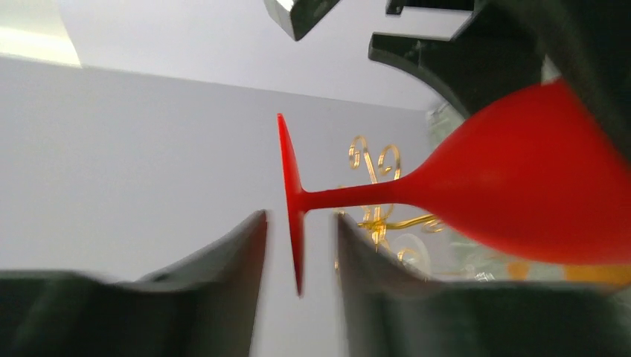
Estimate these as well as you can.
Tell me the distance between the camera and the point at x=472, y=236. Reply in plain English.
Answer: The range from the camera to the point at x=472, y=236 is 14.2 cm.
Compute the depth of the point at x=106, y=141 in camera coordinates. Reply in plain English.
Answer: The estimated depth of the point at x=106, y=141 from the camera is 68.0 cm.
Is the point at x=377, y=339 further away from the camera than the point at x=381, y=123? Answer yes or no.
Answer: no
How long would a straight line from the point at x=353, y=234 to the point at x=377, y=339 be? Reply in plain English.
Answer: The actual distance between the point at x=353, y=234 and the point at x=377, y=339 is close to 5.3 cm.
How far is the point at x=495, y=31 from me, looking through this camera? Reply in plain English.
Answer: The distance from the camera to the point at x=495, y=31 comes out to 17.7 cm.
What distance separates the point at x=353, y=234 from the camera? Reply in plain English.
Answer: The point at x=353, y=234 appears at a camera distance of 11.0 cm.
Quick one: depth of the point at x=205, y=123? Reply in plain English.
Answer: From where the picture was taken, the point at x=205, y=123 is about 75.0 cm away.
